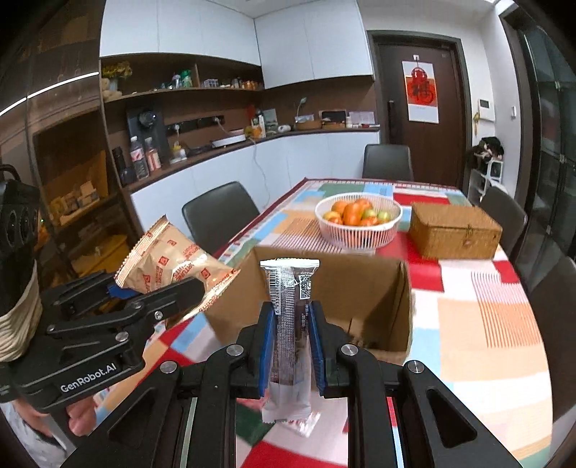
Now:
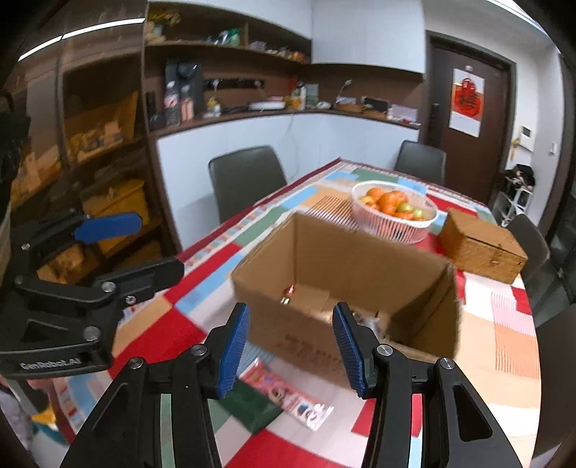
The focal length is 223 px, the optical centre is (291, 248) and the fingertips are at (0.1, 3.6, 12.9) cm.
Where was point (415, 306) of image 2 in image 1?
[385, 309]
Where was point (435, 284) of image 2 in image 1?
[395, 285]
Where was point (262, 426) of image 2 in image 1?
[259, 439]
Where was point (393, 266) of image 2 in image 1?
[352, 276]
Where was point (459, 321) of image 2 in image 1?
[412, 316]
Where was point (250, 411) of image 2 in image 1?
[247, 427]
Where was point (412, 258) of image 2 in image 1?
[369, 264]
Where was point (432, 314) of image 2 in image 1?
[397, 313]
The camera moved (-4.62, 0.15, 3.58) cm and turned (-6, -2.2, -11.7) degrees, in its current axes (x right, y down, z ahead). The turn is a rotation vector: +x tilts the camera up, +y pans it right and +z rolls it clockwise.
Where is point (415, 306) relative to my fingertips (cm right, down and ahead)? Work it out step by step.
Match in image 1: (385, 309)
Lens distortion: too large to triangulate
Depth by eye ≈ 29.1 cm
Right of the camera ≈ 18.8 cm
Down from the camera ≈ 8.8 cm
From the fingertips = (right, down, depth) − fingertips = (18.8, 8.8, 29.1) − (0.1, 3.6, 12.9) = (18.7, 5.2, 16.2) cm
Between the fingers? no
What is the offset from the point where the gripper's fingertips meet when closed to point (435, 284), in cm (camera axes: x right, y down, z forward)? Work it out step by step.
Match in image 1: (395, 285)
Lens distortion: too large to triangulate
Depth by eye ≈ 25.4 cm
Right of the camera ≈ 19.6 cm
Down from the camera ≈ 5.0 cm
From the fingertips = (right, down, depth) − fingertips = (19.6, 5.0, 25.4) − (0.1, 3.6, 12.9) = (19.5, 1.4, 12.5) cm
Between the fingers? no
